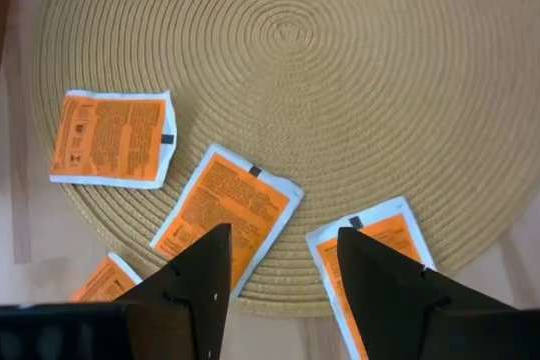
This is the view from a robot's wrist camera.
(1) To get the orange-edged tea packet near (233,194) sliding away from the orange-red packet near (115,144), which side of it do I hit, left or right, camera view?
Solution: left
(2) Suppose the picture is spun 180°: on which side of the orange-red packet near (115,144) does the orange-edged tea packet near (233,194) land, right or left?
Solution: left
